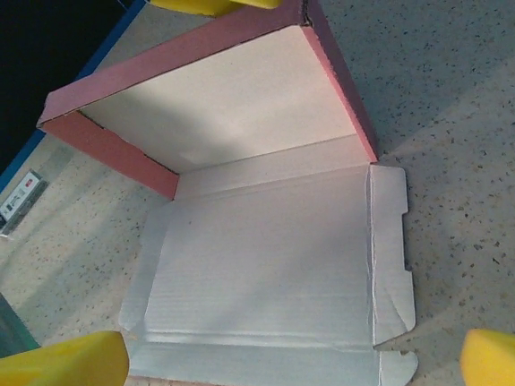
> Which half of the photo, right or left, would you crop off to get rid of the pink strip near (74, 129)? Answer in JSON.
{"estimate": "left"}
> If the picture stays fixed, which way must the frame move to put the pink strip in the centre, right or left? Answer in JSON.
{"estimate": "left"}
